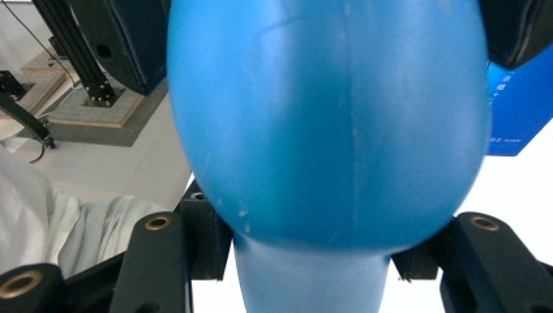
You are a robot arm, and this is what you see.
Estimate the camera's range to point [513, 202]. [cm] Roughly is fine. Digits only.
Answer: 30
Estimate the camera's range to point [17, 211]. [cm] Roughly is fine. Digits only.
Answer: 31
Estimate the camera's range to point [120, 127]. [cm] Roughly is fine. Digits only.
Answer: 140
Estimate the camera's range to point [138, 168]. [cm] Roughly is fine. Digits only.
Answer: 122
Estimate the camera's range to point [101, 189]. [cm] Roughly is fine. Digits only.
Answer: 115
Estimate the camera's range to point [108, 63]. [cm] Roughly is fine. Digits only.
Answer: 7
